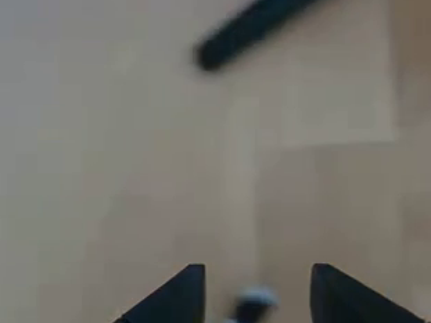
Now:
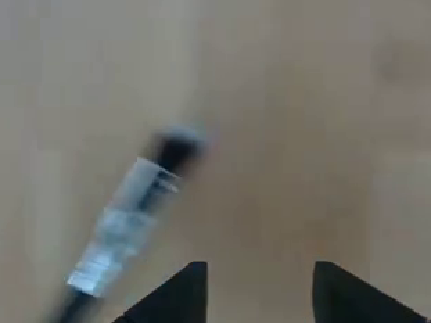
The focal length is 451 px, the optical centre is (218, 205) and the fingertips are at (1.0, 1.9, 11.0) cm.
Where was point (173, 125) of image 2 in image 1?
[246, 289]
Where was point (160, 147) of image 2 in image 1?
[240, 307]
